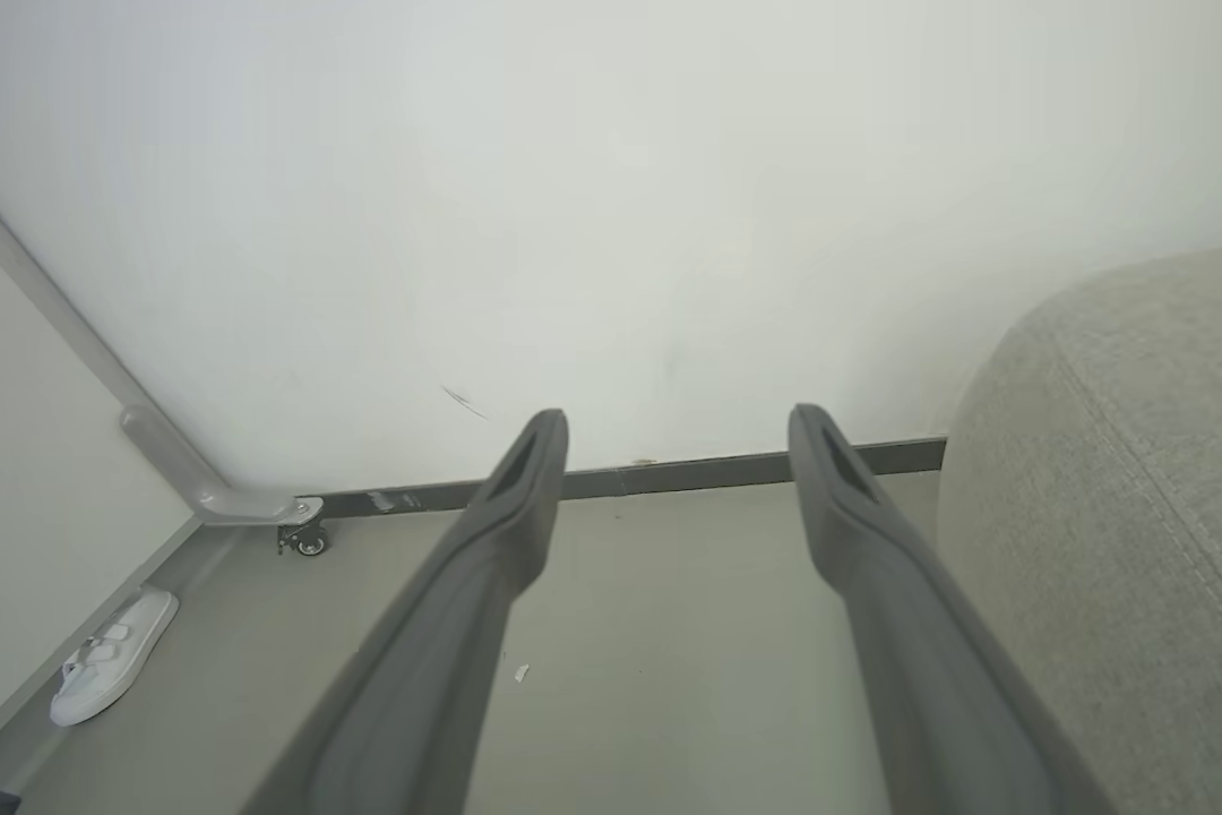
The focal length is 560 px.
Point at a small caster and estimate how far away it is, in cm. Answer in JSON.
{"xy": [310, 540], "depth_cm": 76.2}
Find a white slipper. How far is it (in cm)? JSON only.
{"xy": [112, 657], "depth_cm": 65.2}
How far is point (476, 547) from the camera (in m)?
0.078
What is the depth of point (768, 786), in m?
0.426
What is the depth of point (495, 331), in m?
0.595
